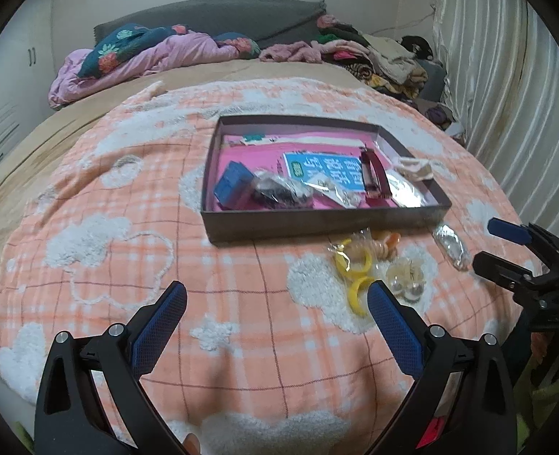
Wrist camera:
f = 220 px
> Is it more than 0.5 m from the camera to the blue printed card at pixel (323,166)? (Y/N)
N
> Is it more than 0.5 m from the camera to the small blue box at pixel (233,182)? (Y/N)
N
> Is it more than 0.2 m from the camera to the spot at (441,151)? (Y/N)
Y
